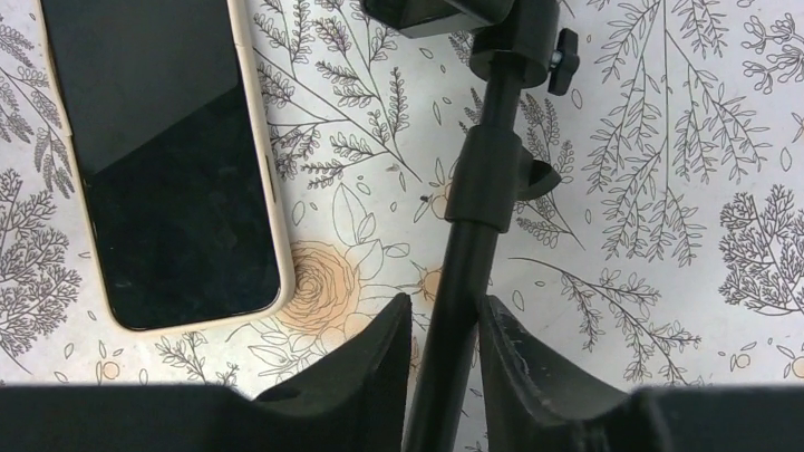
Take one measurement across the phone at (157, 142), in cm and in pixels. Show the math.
Actual size ≈ 7.9 cm
Opposite edges: (70, 159), (265, 122)
Size in pixels = √((265 - 70)² + (159 - 122)²) = 198 px
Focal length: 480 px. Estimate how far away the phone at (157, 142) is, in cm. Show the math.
Depth = focal length · actual size / size in pixels = 480 · 7.9 / 198 = 19.2 cm
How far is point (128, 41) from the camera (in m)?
0.182
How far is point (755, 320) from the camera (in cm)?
20.1
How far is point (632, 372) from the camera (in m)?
0.203
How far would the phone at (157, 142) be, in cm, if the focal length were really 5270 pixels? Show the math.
Depth = focal length · actual size / size in pixels = 5270 · 7.9 / 198 = 210.3 cm
